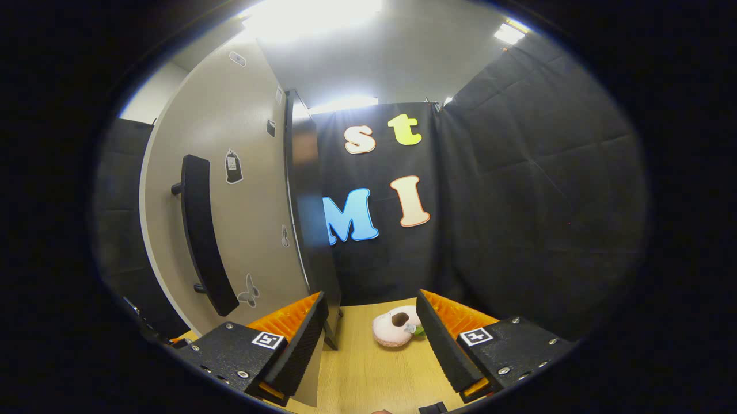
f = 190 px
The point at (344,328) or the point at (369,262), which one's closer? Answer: point at (344,328)
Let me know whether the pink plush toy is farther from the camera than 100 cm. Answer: No
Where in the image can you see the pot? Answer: Can't see any pot
